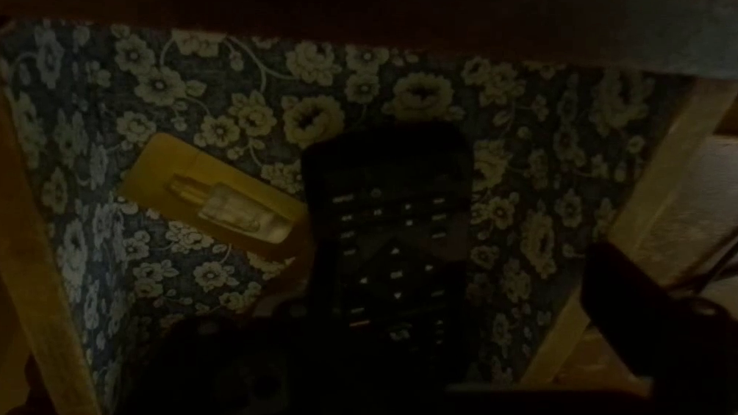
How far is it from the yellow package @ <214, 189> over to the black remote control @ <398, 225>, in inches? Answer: About 2.5 inches.
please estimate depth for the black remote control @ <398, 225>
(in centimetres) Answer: About 18.3 centimetres.
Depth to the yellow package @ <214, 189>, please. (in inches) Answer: About 7.3 inches.
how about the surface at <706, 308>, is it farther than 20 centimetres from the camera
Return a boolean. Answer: False
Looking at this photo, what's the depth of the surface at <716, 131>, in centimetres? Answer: About 25.4 centimetres.
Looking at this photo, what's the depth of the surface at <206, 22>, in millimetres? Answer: About 99 millimetres.
